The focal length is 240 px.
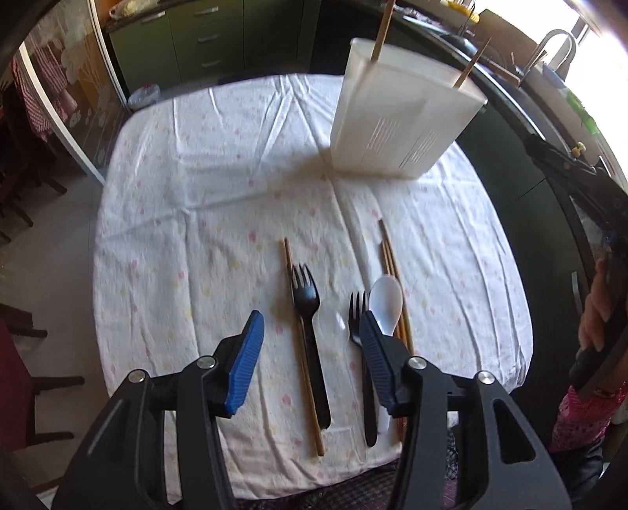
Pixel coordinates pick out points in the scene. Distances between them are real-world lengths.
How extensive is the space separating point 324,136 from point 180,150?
203 millimetres

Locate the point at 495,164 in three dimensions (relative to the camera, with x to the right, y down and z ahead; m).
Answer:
(0.505, -0.256, 0.481)

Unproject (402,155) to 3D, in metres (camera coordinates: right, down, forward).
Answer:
(0.109, -0.122, 0.257)

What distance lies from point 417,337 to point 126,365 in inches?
12.55

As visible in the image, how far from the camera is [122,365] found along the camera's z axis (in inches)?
7.16

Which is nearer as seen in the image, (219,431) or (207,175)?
(219,431)

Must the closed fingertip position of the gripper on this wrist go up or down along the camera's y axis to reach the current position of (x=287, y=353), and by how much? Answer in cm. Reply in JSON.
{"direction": "down", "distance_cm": 5.6}

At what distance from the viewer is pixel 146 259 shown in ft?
0.738

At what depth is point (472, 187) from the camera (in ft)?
1.060

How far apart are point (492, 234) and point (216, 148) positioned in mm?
425

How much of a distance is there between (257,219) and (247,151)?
10.4cm

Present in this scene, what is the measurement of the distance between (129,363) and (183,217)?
0.177 metres

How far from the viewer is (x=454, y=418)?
201mm

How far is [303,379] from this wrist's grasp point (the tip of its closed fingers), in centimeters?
11.4

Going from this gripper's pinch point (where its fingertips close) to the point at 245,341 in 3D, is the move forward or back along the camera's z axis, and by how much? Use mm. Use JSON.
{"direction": "back", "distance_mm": 40}

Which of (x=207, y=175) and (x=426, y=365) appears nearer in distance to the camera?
(x=426, y=365)

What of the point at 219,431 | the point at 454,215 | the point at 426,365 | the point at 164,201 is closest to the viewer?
the point at 426,365

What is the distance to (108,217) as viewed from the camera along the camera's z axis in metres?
0.230

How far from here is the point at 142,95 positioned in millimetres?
1028

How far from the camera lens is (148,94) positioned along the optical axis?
1034mm

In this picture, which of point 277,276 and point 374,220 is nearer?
point 277,276

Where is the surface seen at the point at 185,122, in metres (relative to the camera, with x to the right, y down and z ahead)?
(-0.195, -0.211, 0.295)

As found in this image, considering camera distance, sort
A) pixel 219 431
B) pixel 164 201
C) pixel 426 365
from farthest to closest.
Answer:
pixel 164 201, pixel 219 431, pixel 426 365

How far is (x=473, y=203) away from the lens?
12.29 inches

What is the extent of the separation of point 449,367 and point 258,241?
0.261 m

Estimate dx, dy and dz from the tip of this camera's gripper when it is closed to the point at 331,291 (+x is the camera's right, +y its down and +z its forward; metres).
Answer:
(0.020, -0.001, 0.111)

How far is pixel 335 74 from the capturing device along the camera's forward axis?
1058mm
